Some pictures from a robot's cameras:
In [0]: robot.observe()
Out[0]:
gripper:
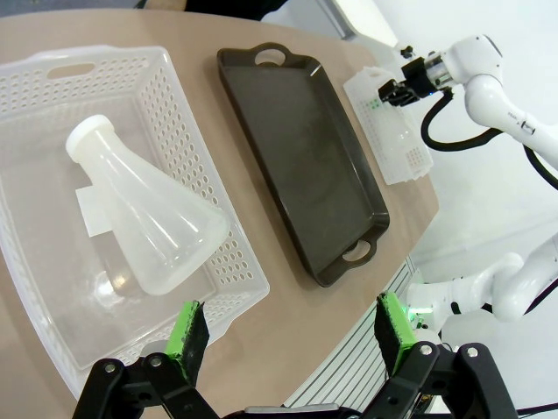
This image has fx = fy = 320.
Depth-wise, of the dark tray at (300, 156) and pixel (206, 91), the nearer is pixel (206, 91).
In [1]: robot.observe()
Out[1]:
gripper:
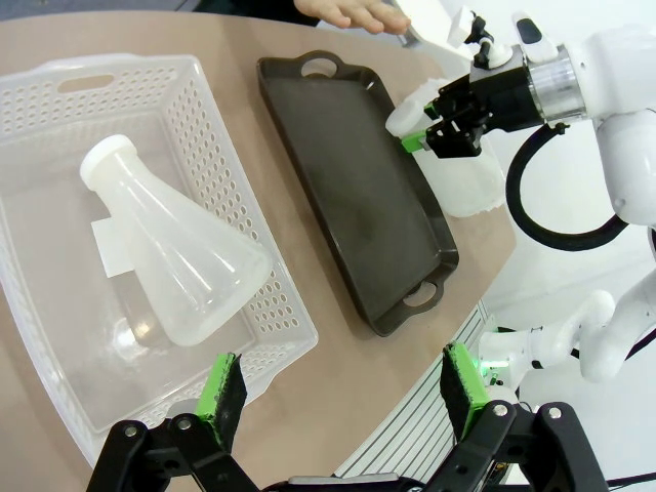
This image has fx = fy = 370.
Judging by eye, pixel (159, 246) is 25.3cm from the camera.
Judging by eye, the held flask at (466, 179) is 68.4cm from the camera.
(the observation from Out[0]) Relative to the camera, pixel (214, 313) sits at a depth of 30.0cm.
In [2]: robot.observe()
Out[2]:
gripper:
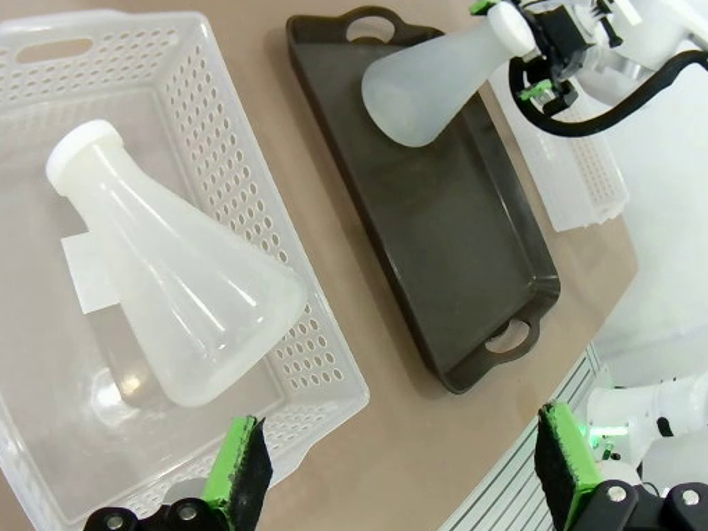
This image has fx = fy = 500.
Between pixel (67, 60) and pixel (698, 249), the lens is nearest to pixel (67, 60).
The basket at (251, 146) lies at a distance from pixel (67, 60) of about 13.8cm.
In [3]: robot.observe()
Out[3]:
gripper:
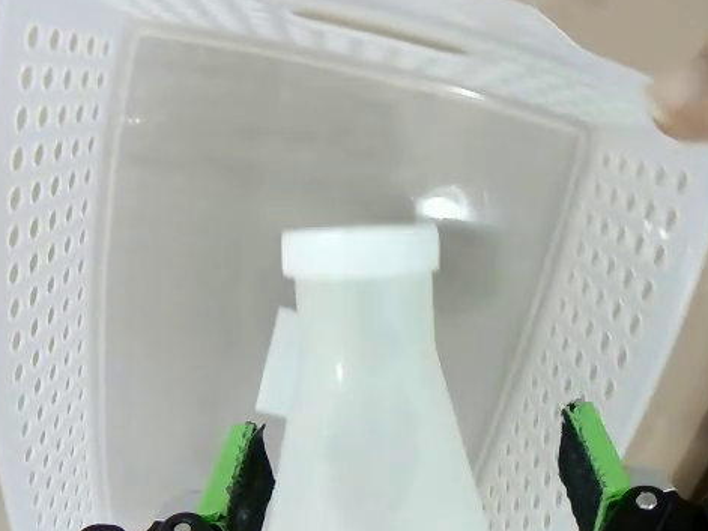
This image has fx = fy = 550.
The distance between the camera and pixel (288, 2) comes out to 12.6cm.
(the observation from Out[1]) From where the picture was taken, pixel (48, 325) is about 22.9cm away.
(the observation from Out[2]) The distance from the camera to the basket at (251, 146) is 31.2cm.
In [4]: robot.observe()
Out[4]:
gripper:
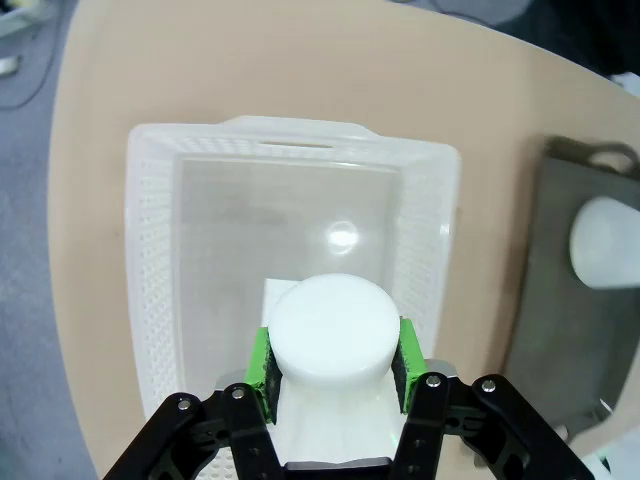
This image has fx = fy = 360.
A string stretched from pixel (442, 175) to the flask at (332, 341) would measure 15.4cm.
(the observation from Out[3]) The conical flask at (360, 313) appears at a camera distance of 16.3cm.
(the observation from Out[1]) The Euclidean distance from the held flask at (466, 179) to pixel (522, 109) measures 35.8cm.
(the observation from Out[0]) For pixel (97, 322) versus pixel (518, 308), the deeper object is pixel (518, 308).
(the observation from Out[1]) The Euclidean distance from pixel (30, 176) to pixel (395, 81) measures 69.1cm.
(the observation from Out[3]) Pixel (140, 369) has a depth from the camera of 22.6cm.
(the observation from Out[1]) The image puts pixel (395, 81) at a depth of 72.1cm.
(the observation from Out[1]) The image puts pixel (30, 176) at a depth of 23.9cm.
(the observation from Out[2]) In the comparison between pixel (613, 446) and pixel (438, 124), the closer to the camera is pixel (438, 124).
